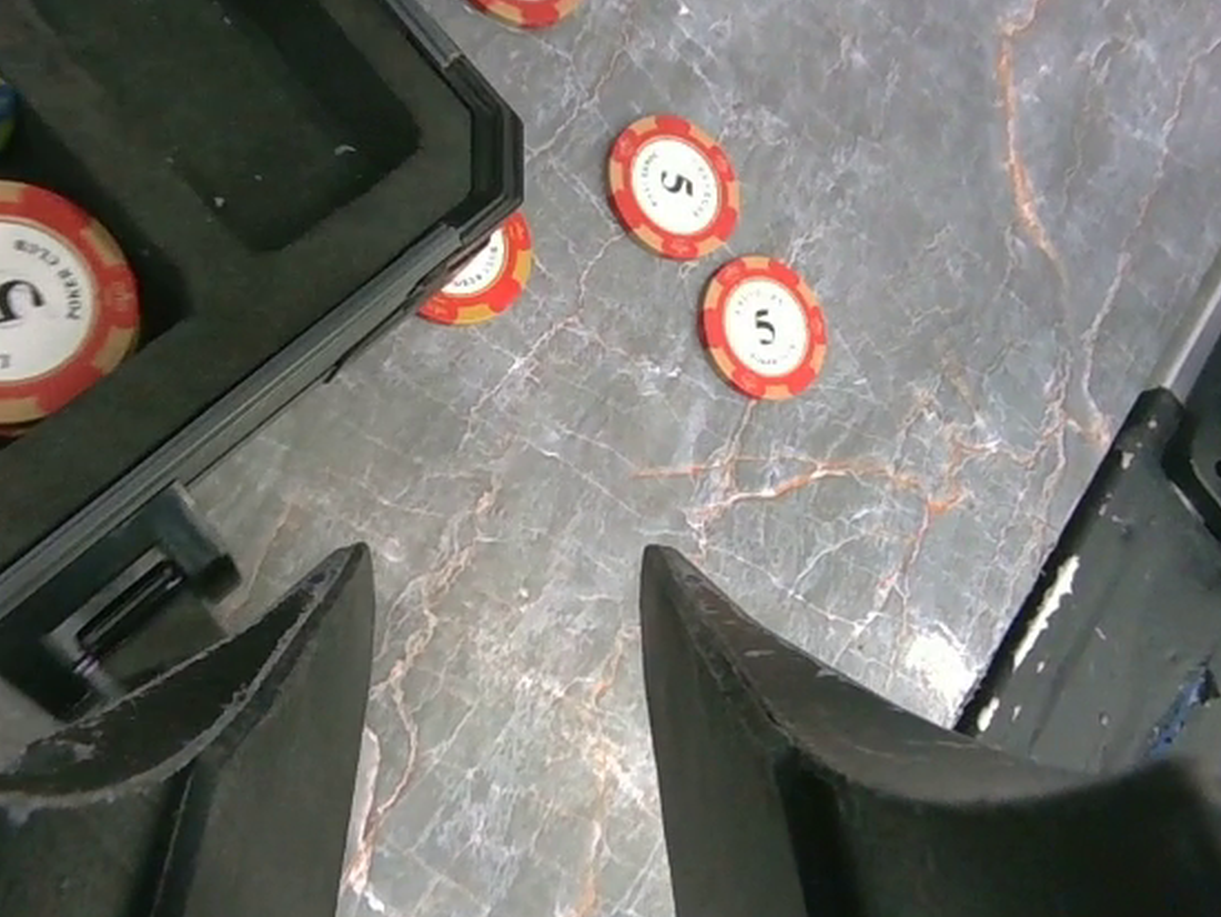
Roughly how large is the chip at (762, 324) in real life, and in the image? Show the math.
Actual size ≈ 3.9 cm
Edge pixels: (731, 262), (797, 393)
Apparent size = √((797 − 731)² + (393 − 262)²) = 147 px
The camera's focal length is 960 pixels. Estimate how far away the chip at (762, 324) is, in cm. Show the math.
Distance = focal length × actual size ÷ apparent size = 960 × 3.9 ÷ 147 = 25.5 cm
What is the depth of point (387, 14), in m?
0.170
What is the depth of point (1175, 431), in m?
0.318
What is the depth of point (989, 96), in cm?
31.2
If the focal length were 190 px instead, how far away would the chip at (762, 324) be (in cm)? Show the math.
Distance = focal length × actual size ÷ apparent size = 190 × 3.9 ÷ 147 = 5.0 cm
